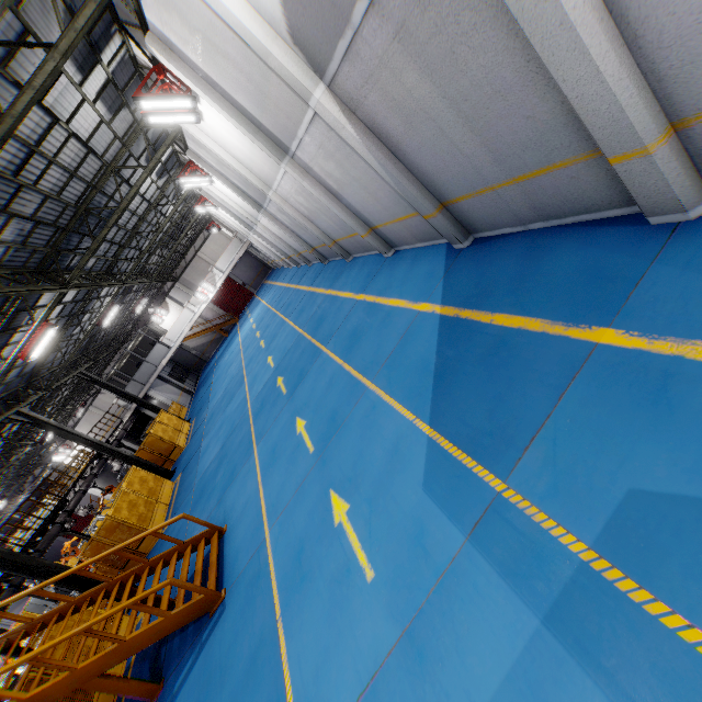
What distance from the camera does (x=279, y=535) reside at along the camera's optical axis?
7121 millimetres

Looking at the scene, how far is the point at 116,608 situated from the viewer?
6.89m

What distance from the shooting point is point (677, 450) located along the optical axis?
2877mm

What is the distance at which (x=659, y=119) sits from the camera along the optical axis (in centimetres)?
335

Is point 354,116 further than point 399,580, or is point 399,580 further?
point 354,116

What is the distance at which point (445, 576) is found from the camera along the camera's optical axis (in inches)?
152

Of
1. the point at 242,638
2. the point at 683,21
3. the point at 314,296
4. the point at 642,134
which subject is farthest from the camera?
the point at 314,296

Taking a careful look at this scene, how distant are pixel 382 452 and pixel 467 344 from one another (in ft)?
7.52

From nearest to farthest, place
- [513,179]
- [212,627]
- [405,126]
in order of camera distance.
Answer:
[513,179]
[405,126]
[212,627]

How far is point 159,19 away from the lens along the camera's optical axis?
24.4ft

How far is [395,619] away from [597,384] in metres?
3.46

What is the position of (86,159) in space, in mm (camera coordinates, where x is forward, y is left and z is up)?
(11359, 8573, 6194)

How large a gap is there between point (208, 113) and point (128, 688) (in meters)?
14.4

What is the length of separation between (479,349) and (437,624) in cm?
356

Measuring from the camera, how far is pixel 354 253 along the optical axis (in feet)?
47.2

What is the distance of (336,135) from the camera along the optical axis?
7.25m

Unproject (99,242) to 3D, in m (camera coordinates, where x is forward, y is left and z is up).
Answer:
(13.38, 9.59, 4.12)

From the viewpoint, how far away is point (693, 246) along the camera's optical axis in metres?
3.70

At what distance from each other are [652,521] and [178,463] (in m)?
22.8

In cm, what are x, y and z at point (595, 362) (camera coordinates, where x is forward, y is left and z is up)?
(385, -268, -13)

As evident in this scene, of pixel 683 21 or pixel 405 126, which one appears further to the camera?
pixel 405 126

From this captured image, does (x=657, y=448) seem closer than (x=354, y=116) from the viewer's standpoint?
Yes

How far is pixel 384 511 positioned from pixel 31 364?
22.4 meters
